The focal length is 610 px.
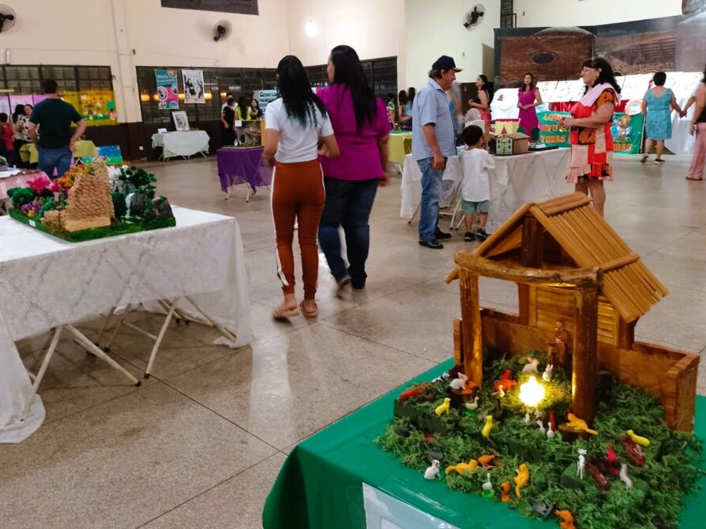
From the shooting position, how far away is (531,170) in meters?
5.95

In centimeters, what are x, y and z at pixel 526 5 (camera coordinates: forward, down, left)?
(1484, -625, -418)

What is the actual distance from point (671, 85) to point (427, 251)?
1000 centimetres

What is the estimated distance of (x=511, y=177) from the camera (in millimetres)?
5681

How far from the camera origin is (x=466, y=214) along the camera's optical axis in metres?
5.52

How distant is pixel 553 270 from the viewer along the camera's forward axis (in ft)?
3.63

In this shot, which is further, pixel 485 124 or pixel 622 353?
pixel 485 124

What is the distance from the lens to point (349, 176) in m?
3.72

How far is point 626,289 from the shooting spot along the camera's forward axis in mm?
1136

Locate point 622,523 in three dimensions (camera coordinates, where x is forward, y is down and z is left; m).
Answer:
(0.95, 0.40, -0.41)

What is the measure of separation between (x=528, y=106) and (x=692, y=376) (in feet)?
34.6

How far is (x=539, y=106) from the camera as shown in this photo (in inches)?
540

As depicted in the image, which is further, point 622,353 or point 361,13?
point 361,13

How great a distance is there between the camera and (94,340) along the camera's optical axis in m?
3.50

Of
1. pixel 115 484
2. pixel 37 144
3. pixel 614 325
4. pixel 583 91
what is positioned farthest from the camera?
pixel 583 91

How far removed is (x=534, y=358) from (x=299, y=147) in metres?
2.32

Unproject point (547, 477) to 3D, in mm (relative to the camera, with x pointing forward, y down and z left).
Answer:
(1054, 365, -332)

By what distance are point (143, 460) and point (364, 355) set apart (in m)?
1.25

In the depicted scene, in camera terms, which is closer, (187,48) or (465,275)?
(465,275)

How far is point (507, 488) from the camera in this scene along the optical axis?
3.46ft

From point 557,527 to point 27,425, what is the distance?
7.64ft

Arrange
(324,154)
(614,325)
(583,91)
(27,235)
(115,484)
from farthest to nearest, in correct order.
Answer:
(583,91) > (324,154) > (27,235) > (115,484) > (614,325)

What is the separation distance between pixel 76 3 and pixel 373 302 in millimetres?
12725
